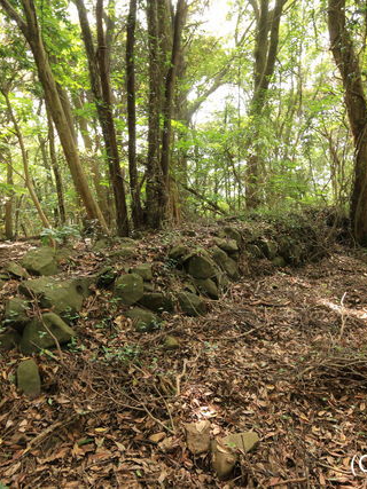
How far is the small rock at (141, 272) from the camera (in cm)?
464.8
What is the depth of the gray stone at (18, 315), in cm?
354.3
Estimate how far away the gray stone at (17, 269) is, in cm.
443.8
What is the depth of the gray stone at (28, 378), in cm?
318.8
